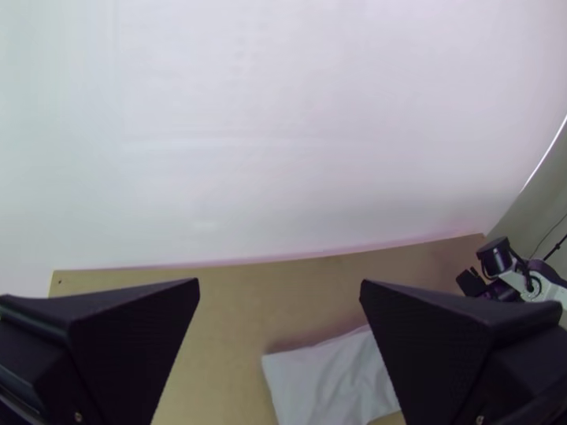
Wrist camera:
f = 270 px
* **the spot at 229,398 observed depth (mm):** 340
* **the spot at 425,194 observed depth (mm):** 553
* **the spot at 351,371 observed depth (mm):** 403
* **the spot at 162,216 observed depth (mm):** 401
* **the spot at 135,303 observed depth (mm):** 60
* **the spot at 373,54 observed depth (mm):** 299
